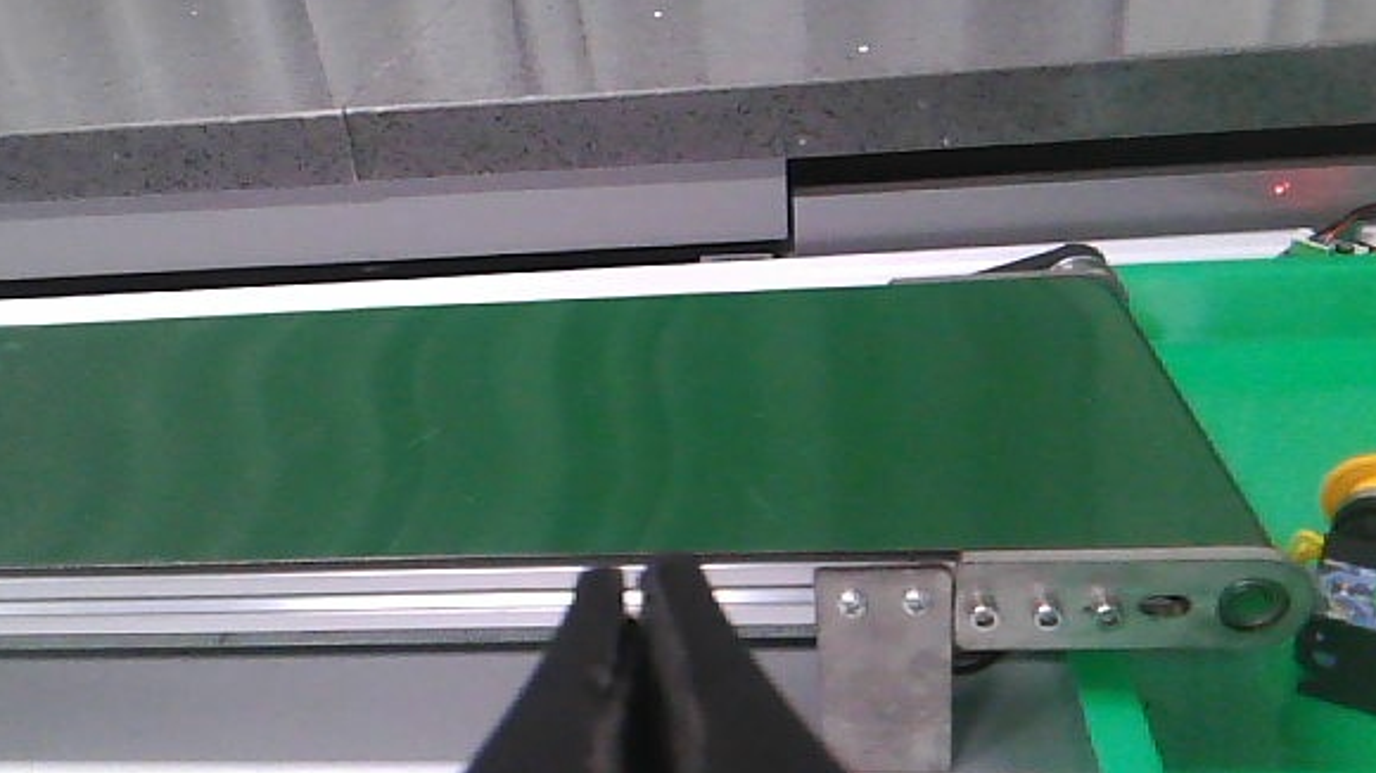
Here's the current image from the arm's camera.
The gripper is over the button at 1353,596 and must go to the metal bracket. Which way across the image should it move, left or right?
=> left
If someone at the camera is told to take the rightmost of the two, which do they pick, the button at 1353,596 or the metal bracket?
=> the button
